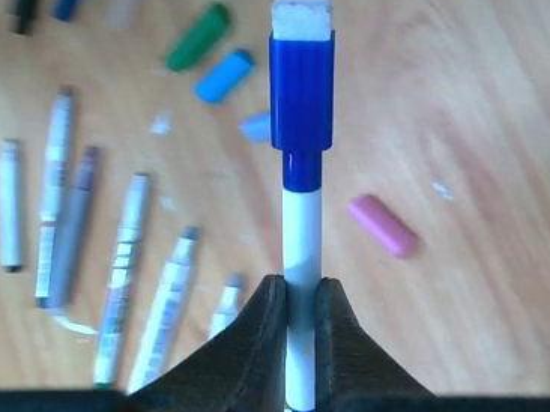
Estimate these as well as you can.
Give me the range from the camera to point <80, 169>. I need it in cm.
Around 35 centimetres

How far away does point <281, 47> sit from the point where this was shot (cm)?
Around 11 centimetres

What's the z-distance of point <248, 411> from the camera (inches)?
Around 3 inches

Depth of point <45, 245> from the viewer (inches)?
Around 14 inches

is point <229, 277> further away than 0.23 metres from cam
Yes

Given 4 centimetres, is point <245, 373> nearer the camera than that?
No

